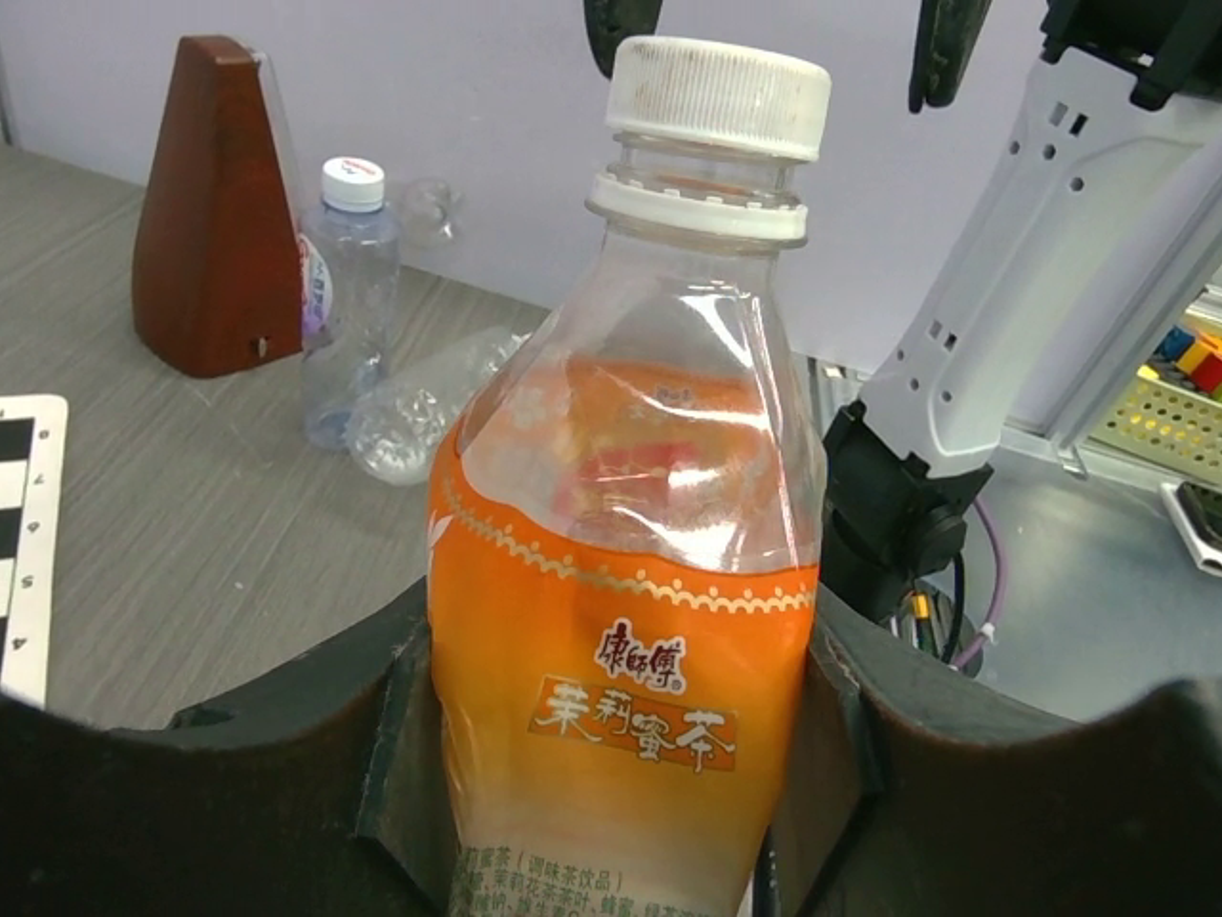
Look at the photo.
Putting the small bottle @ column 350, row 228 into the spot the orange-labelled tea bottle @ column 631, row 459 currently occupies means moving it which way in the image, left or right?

right

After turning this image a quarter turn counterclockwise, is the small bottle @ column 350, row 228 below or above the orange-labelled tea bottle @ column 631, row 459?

below

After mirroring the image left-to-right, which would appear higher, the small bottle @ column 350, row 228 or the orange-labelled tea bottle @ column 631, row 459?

the small bottle

